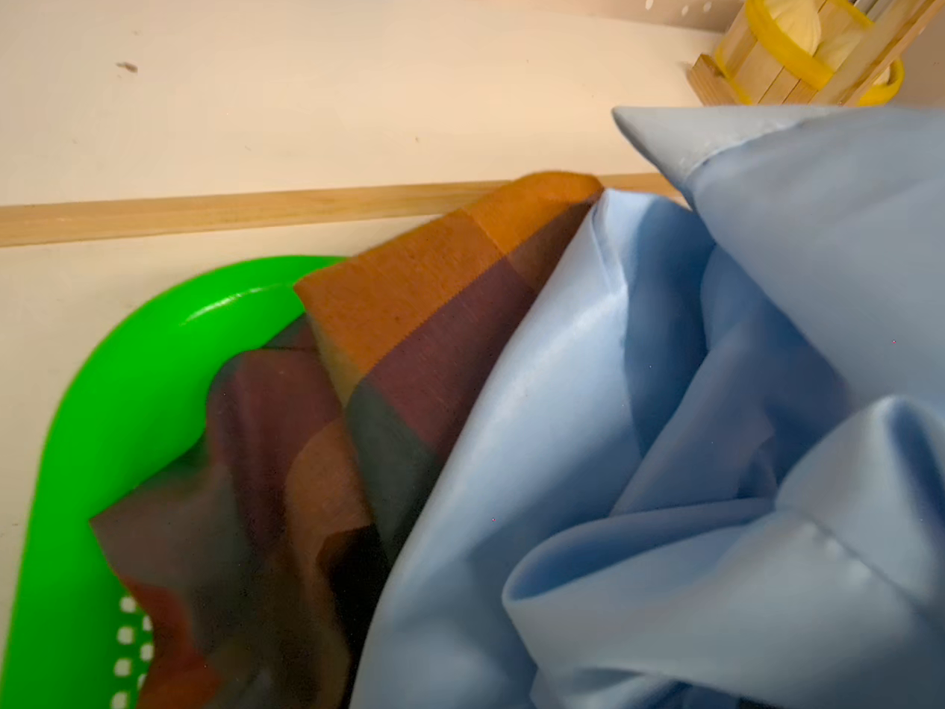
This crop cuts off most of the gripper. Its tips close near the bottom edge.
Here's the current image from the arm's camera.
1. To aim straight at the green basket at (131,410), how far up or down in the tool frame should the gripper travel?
18 millimeters up
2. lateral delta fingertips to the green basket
110 millimeters to the left
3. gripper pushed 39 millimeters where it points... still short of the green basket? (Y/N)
Y
